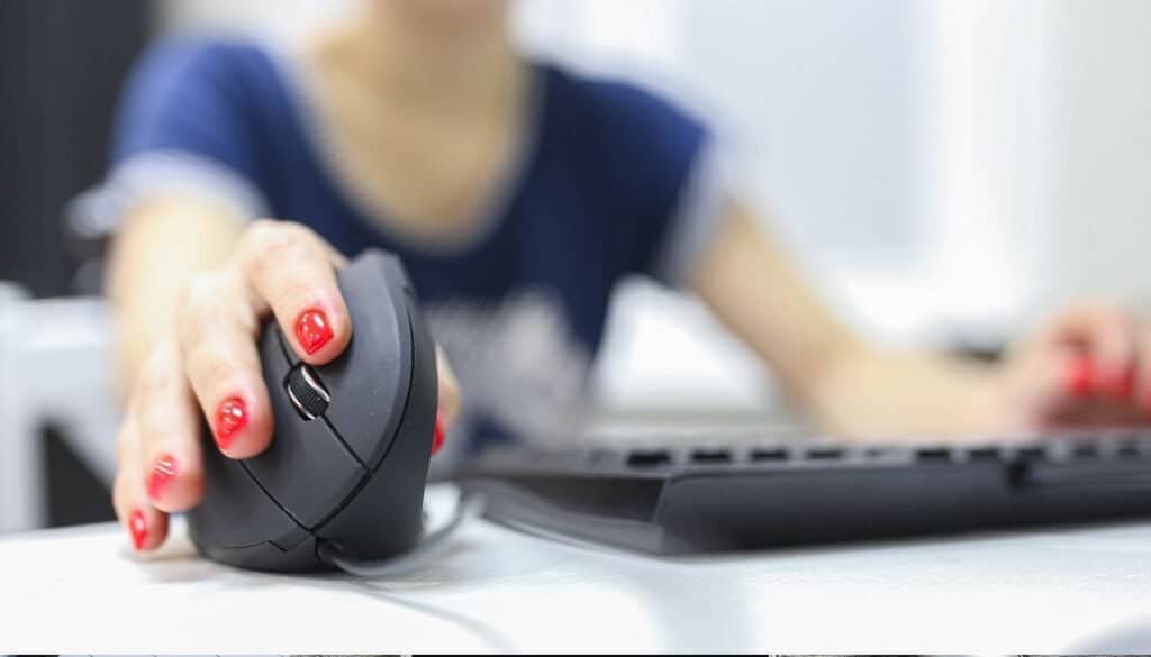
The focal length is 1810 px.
more distant of the black vertical computer mouse / the navy blue t-shirt:
navy blue t-shirt
point 642,125 vs point 15,329 nearer camera:
point 15,329
point 325,468 distance from viewpoint (centimeters):
49
the navy blue t-shirt at 522,239 ↔ the black vertical computer mouse at 333,441 distance (centimeters):
72
depth reading for point 1009,131 (centimeters):
171
